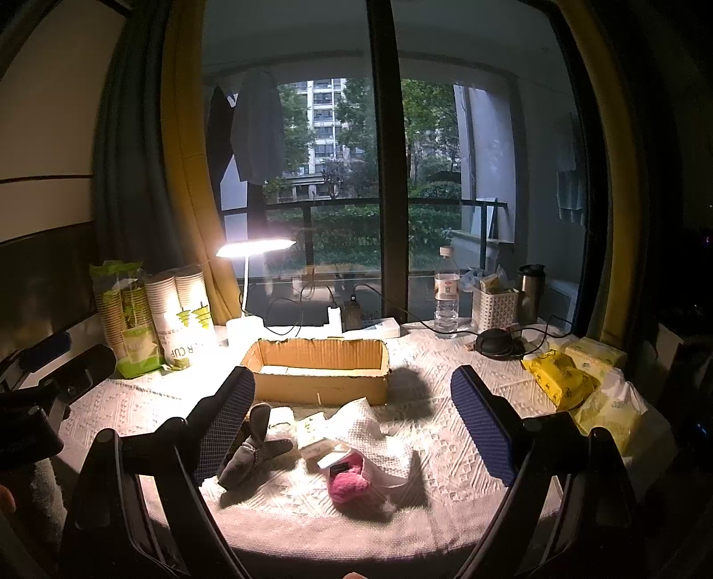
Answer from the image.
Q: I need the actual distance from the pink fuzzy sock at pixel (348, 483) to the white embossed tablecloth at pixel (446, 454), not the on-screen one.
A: The estimated distance from the white embossed tablecloth at pixel (446, 454) to the pink fuzzy sock at pixel (348, 483) is 14.7 cm.
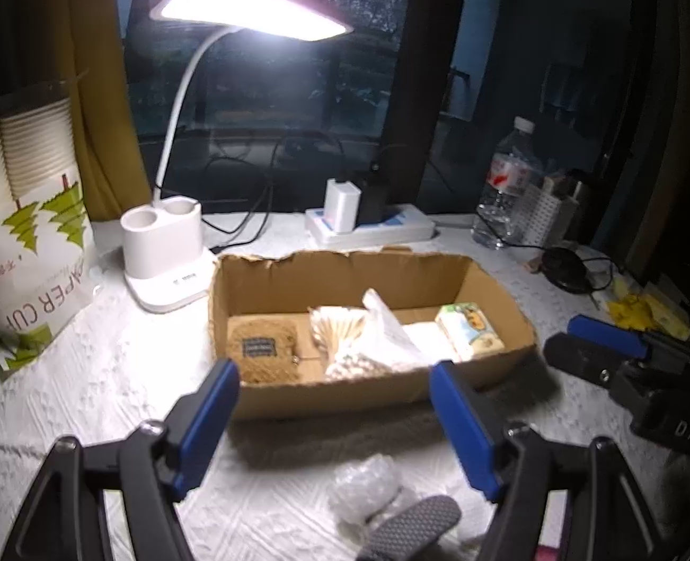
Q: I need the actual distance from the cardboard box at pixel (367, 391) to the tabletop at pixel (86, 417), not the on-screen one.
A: The estimated distance from the tabletop at pixel (86, 417) to the cardboard box at pixel (367, 391) is 21.6 cm.
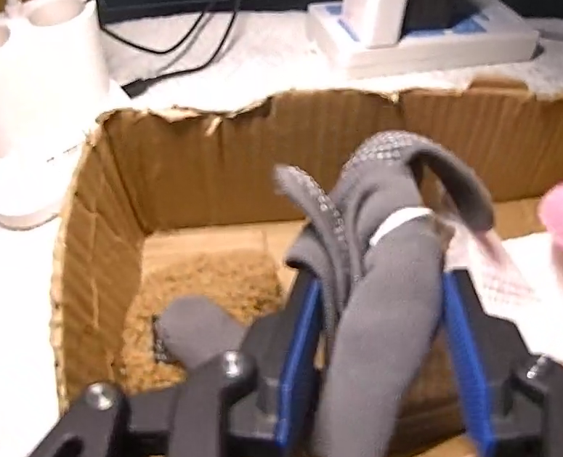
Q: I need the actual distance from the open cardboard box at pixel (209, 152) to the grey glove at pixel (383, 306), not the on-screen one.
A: The estimated distance from the grey glove at pixel (383, 306) to the open cardboard box at pixel (209, 152) is 9.6 cm.
